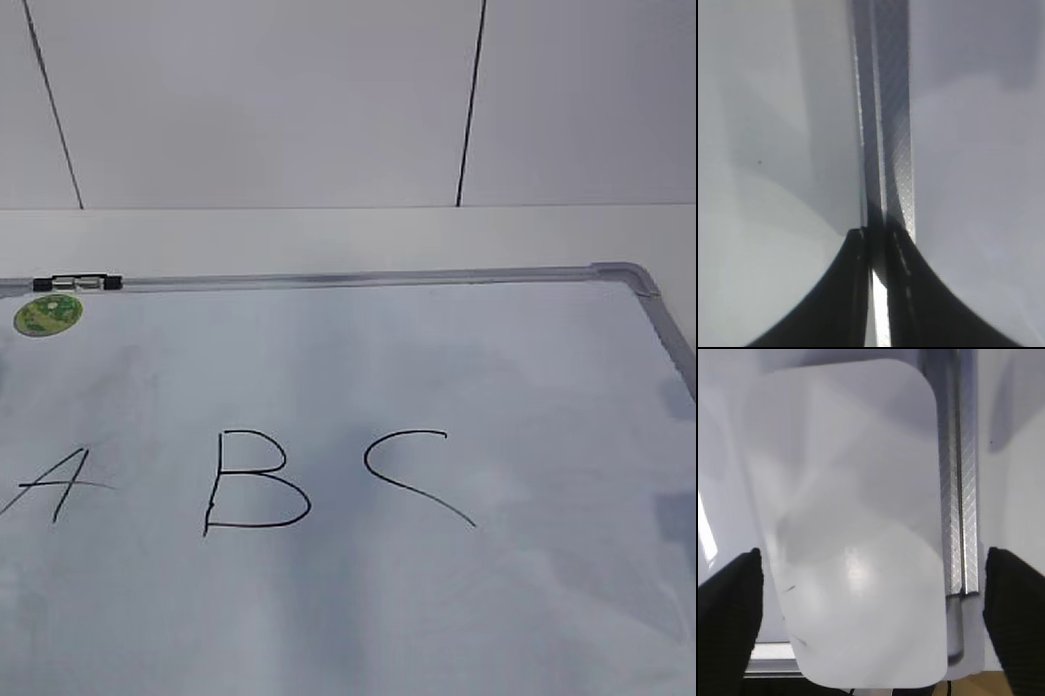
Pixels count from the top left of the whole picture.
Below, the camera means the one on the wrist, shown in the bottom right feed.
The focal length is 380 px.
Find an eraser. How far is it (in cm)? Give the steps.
Pixel: (851, 525)
Edge pixels: (763, 529), (939, 521)
Size in pixels = √((939 − 763)² + (529 − 521)²) = 176 px
Actual size ≈ 6.1 cm
Depth = focal length × actual size ÷ size in pixels = 380 × 6.1 ÷ 176 = 13.2 cm
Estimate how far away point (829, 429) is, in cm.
12.2
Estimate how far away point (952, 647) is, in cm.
17.9
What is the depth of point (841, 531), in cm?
13.1
